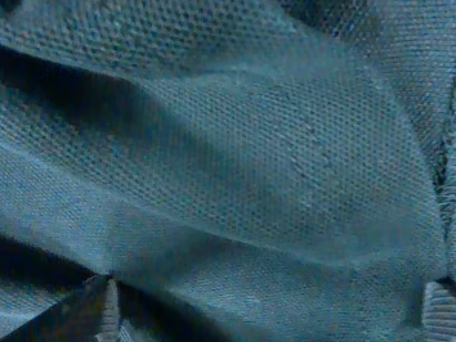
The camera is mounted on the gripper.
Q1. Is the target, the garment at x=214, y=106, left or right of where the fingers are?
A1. left

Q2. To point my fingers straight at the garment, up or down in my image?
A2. up

